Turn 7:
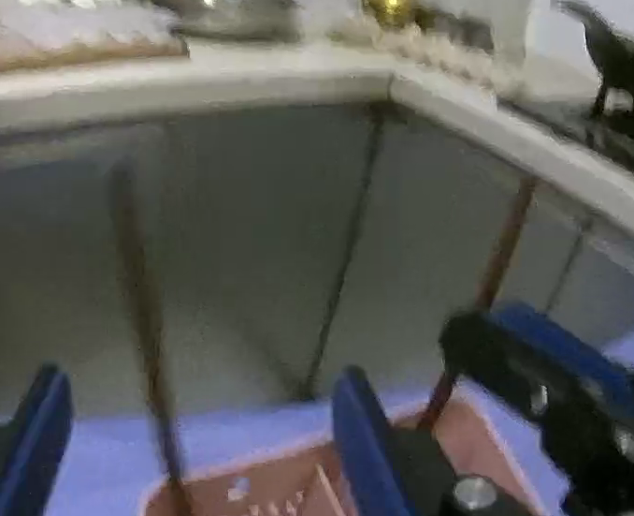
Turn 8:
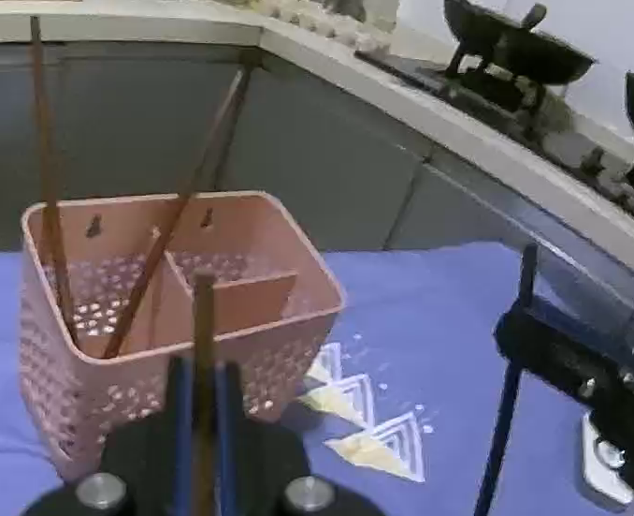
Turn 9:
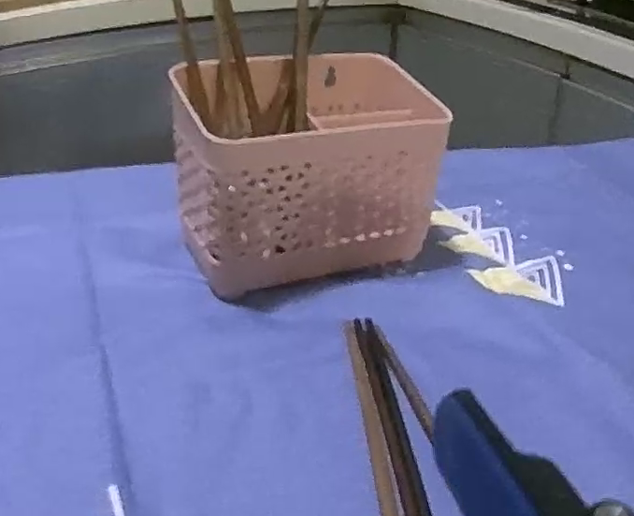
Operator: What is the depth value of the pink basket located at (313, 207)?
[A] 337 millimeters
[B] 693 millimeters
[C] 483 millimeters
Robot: A
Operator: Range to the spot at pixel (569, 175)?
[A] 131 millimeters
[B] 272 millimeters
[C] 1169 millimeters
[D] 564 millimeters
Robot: D
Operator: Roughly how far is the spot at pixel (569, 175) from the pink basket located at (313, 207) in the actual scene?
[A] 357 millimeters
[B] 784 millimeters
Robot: A
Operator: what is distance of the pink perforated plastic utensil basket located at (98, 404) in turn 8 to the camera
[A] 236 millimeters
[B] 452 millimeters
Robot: A
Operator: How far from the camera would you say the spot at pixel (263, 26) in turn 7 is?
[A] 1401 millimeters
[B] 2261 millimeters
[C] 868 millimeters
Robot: C
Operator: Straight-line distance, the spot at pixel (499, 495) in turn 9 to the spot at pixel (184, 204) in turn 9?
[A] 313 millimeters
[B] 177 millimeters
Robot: A
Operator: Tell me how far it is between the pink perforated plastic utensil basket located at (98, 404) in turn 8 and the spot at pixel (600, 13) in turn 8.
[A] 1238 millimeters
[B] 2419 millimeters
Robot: A
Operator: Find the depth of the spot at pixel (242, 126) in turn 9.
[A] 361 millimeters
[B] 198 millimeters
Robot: A
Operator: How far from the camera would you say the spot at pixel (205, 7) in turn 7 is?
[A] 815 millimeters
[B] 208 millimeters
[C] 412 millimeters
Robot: A
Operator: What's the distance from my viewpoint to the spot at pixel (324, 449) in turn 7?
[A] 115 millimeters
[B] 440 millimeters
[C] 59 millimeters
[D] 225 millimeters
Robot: D
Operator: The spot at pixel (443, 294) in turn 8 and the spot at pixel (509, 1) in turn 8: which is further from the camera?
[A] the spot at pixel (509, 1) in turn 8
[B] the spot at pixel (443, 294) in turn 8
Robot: A
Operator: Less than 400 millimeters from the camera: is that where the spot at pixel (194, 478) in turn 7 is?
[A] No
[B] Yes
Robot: B
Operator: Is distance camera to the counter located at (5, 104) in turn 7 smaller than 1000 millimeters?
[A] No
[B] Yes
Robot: B
